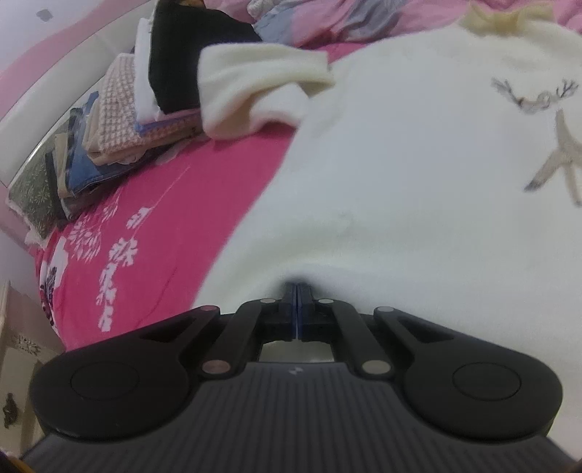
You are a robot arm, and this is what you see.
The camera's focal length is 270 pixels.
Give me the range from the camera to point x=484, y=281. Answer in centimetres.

Point x=484, y=281 sits about 11.0 centimetres away.

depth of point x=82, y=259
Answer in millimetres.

I'd say 335 millimetres.

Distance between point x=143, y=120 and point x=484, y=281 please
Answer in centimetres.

Roughly 40.5 centimetres in a straight line.

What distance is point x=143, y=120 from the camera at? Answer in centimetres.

The depth is 31.1 centimetres.

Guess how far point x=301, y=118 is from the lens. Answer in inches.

Roughly 10.3 inches.

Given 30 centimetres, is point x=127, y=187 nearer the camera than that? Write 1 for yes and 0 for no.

0

